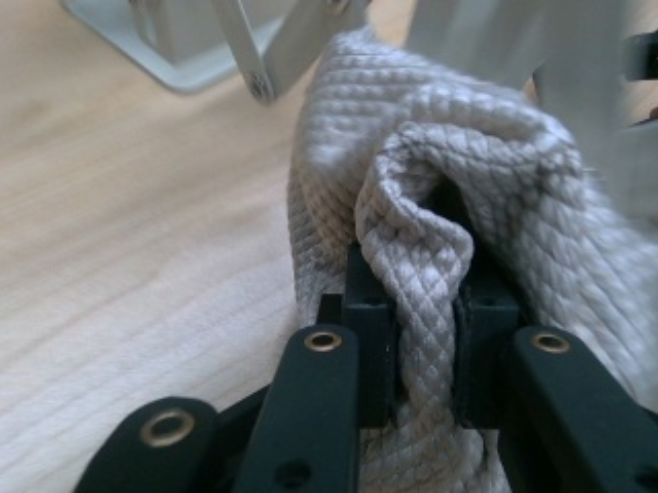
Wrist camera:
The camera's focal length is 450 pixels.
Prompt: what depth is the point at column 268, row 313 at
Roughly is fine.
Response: 16 cm

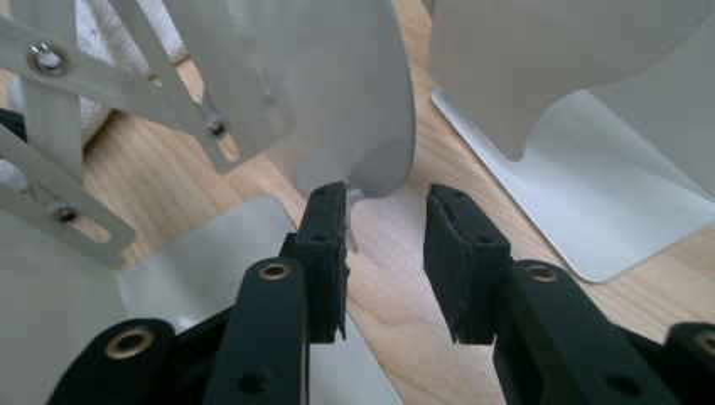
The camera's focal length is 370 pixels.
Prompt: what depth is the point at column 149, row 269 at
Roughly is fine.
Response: 18 cm

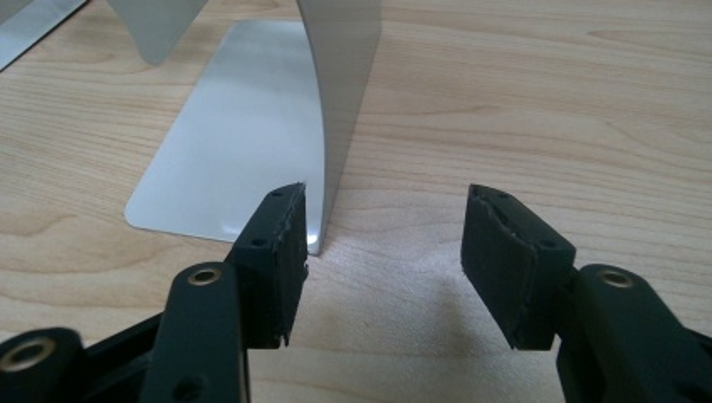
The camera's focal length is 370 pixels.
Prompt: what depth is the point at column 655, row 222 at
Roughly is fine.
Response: 13 cm

